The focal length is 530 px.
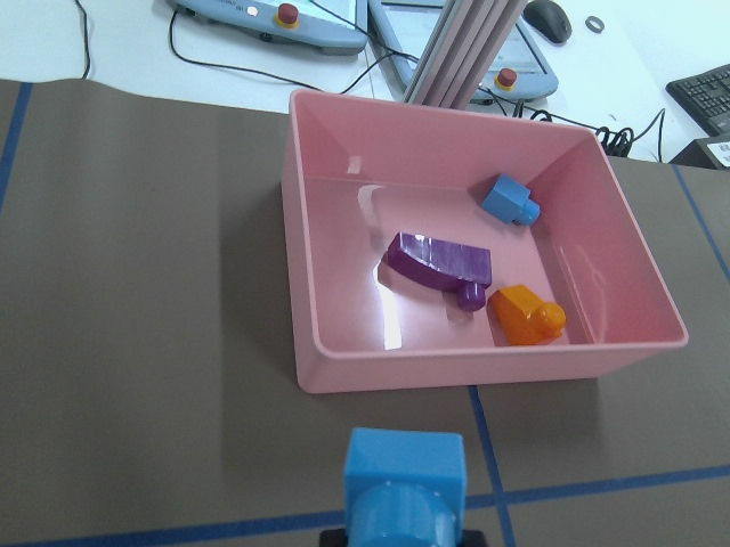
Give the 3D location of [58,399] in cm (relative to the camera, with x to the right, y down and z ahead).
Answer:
(-21.7, 8.7, 37.5)

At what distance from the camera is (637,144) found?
94.9cm

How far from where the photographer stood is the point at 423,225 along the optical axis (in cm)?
55.6

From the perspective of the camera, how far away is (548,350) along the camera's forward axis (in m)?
0.400

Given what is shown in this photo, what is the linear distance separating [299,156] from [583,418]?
13.85 inches

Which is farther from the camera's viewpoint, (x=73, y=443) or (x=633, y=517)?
(x=633, y=517)

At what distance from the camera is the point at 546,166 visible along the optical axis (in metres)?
0.592

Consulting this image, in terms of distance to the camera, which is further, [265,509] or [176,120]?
[176,120]

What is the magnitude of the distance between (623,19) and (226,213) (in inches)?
44.07

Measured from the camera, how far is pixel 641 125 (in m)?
0.985

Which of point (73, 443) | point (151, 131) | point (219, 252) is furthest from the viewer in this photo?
point (151, 131)

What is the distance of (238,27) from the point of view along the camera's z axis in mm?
773

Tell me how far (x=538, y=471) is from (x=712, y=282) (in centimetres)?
37.6

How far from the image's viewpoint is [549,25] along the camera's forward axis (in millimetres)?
1030

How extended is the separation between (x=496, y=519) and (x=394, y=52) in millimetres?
673

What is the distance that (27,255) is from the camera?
1.377ft

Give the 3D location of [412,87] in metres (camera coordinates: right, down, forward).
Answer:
(0.049, -0.197, 0.551)

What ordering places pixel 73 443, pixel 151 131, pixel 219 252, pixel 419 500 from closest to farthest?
1. pixel 419 500
2. pixel 73 443
3. pixel 219 252
4. pixel 151 131

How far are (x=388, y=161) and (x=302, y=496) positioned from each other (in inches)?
12.80

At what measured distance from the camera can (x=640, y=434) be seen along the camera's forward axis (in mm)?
506

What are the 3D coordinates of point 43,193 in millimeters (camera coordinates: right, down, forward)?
(-274, -71, 451)

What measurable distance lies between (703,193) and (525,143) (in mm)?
365

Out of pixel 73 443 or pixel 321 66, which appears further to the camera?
pixel 321 66
